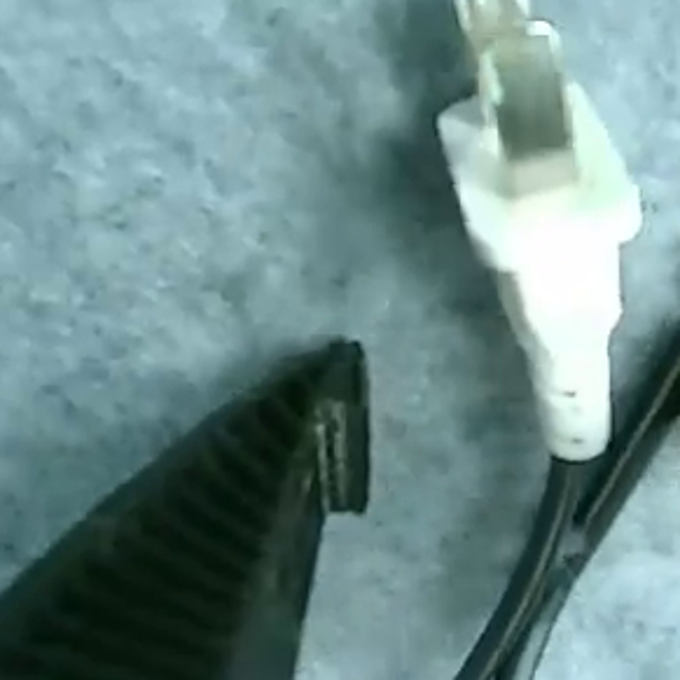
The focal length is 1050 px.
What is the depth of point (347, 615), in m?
0.137
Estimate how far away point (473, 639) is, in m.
0.138
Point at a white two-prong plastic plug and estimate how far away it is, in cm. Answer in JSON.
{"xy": [550, 202], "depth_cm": 9.2}
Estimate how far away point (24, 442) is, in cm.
12.5
